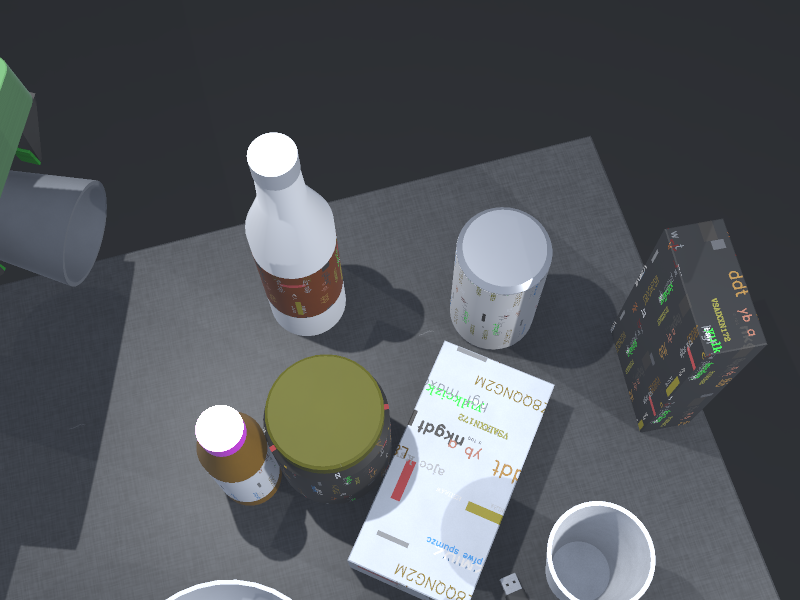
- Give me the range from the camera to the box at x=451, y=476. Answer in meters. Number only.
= 0.711
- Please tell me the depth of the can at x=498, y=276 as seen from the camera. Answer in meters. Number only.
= 0.678
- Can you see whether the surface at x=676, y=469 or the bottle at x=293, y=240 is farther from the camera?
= surface at x=676, y=469
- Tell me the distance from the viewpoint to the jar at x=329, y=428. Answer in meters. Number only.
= 0.654
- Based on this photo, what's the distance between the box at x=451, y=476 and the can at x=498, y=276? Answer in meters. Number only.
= 0.148
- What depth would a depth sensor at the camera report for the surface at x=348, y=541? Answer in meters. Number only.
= 0.733
